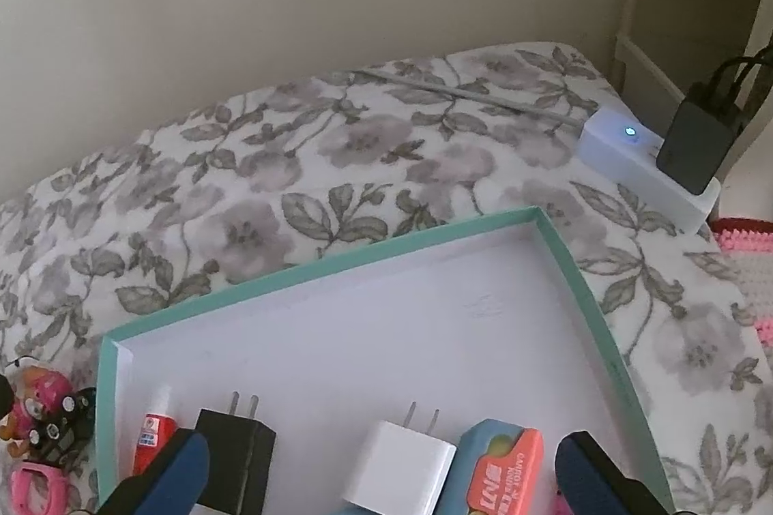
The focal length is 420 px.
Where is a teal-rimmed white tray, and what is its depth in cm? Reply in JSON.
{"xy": [576, 280], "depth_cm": 21.0}
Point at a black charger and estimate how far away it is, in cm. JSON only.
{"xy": [235, 464], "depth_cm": 18.6}
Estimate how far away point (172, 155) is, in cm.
35.4
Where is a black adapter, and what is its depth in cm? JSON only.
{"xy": [699, 146], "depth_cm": 19.2}
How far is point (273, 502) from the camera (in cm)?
20.1
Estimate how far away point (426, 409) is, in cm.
21.4
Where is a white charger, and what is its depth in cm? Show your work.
Location: (402, 474)
Edges: (363, 445), (446, 477)
Span in pixels = sqrt((446 - 363)^2 + (477 - 445)^2) = 89 px
True span ≈ 4.0 cm
Distance = focal length * true span / span in pixels = 420 * 4.0 / 89 = 18.9 cm
